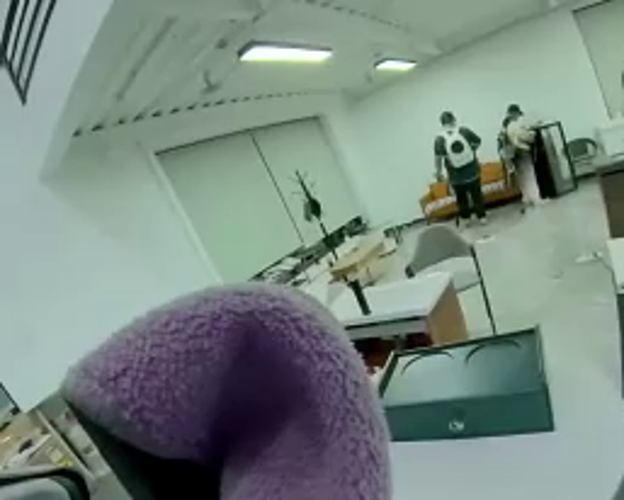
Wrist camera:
Checking: how far is point <156, 209> from my camera right now? Use a full sentence.
The range from the camera to point <156, 209> is 3.74 m.
distance camera point <280, 49>
Use a full sentence.
The estimated depth of point <280, 49> from the camera is 3.03 m.
I want to know how far the cloth near <268, 496> is from the camera. Use a full sentence.
The photo places the cloth near <268, 496> at a depth of 0.07 m.
Need depth of point <341, 438> from the camera. Use a full sentence.
Point <341, 438> has a depth from the camera of 0.07 m.
Point <581, 467> or point <61, 273>: which one is nearer the camera? Use a full sentence.
For point <581, 467> versus point <61, 273>, closer to the camera is point <581, 467>.
How far is point <586, 78> from me, looking through this camera? Use a full sentence.
Seen from the camera, point <586, 78> lies at a depth of 4.31 m.
Give the depth of point <100, 263> relative to the camera. Use a full sentence.
Measured from the camera, point <100, 263> is 3.13 m away.
If you measured straight from the cloth near <268, 496> to point <586, 78> with a ruler, what would you get? Use a full sentence.
In the real scene, the cloth near <268, 496> and point <586, 78> are separated by 6.15 m, point to point.
